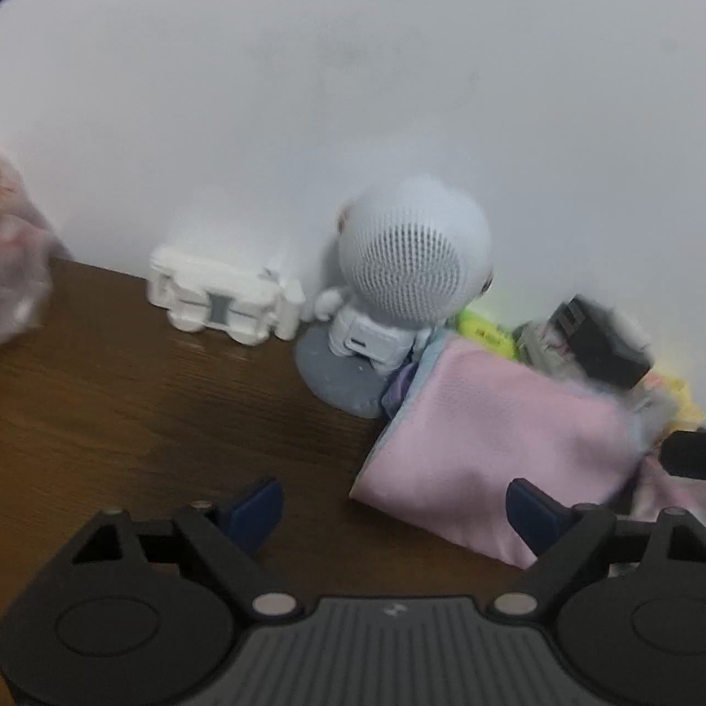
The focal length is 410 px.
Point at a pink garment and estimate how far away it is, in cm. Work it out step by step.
Pixel: (483, 423)
Opposite edges: (464, 546), (539, 373)
Apparent size = √((539 − 464)² + (546 − 373)²) = 189 px
True size ≈ 9.7 cm
Distance from the camera = focal length × true size / apparent size = 410 × 9.7 / 189 = 21.0 cm
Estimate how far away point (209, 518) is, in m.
0.100
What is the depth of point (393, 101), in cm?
18.8
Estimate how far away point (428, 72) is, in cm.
17.5
